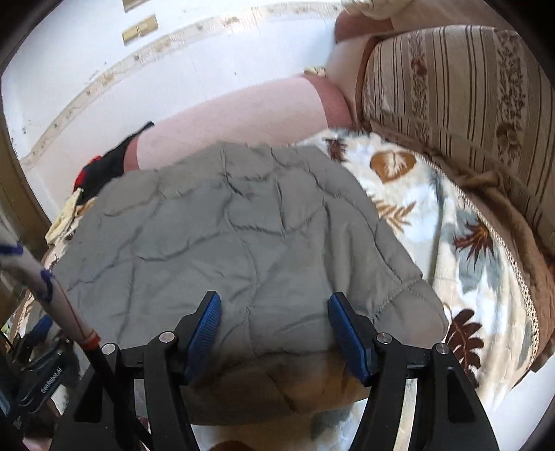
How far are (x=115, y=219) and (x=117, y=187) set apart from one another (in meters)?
0.079

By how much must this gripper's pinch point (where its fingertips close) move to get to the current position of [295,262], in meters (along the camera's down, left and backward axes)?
(-0.022, -0.012, -0.008)

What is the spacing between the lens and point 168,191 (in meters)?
0.218

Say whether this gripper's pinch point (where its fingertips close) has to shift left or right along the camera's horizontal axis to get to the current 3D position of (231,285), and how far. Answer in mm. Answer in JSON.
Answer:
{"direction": "left", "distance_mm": 28}

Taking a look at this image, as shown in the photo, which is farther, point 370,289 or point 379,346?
point 370,289

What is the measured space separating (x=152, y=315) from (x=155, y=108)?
0.957 m

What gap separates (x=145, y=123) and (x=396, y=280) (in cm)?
104.8

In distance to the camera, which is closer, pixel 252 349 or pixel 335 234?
pixel 252 349

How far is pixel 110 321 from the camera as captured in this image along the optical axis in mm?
115

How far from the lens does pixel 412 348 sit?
0.066 meters

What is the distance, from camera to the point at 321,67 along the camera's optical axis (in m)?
0.678

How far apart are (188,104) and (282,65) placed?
1.415ft

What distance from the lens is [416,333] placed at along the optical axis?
0.276ft

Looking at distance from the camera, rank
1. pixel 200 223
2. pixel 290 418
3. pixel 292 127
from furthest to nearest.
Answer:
pixel 292 127, pixel 200 223, pixel 290 418

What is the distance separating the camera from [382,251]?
0.117 metres

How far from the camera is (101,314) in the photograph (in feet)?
0.391

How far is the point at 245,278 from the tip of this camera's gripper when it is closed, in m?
0.023

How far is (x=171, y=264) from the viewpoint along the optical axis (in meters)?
0.141

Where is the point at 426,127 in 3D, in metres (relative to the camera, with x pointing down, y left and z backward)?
(-0.260, -0.351, -0.348)

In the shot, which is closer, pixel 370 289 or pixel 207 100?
pixel 370 289

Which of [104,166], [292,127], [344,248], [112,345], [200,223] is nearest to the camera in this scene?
[112,345]

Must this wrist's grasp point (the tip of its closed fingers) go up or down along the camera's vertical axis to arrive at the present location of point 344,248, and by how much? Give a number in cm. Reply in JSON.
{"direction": "up", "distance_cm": 3.1}

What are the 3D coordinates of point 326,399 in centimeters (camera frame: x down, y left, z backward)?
(8.2, -2.6, -8.4)

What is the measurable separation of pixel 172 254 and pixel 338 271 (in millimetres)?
117

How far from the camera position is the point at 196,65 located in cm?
61.6

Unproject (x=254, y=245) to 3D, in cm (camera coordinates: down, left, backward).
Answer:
(0.4, 1.4, -15.1)

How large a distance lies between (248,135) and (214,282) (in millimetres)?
566
